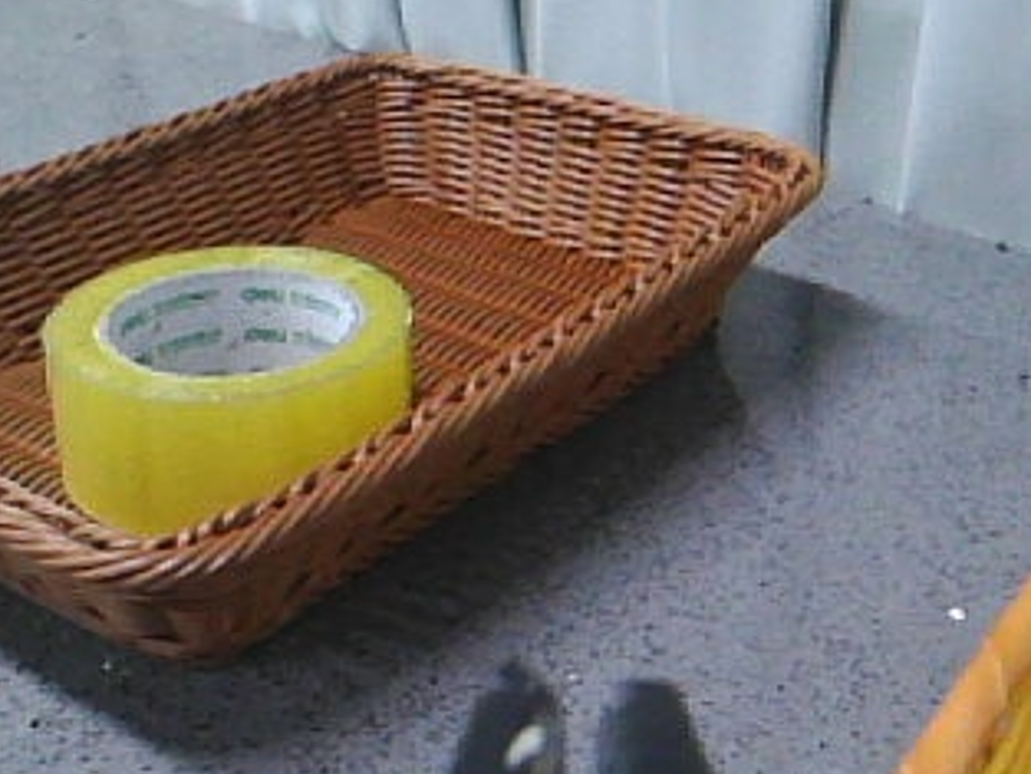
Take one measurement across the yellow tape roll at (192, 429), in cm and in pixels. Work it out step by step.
Physical span ≈ 10.4 cm
Opposite edges: (52, 410), (408, 359)
Span in the image = sqrt((408 - 52)^2 + (410 - 359)^2) = 360 px
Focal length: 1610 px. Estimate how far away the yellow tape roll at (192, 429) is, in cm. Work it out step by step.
Depth = focal length * physical span / span in the image = 1610 * 10.4 / 360 = 46.5 cm
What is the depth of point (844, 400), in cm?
58.1
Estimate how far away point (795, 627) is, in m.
0.465
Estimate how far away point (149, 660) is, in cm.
44.8
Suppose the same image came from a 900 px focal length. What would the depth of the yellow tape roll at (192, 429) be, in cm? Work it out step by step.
Depth = focal length * physical span / span in the image = 900 * 10.4 / 360 = 26.0 cm
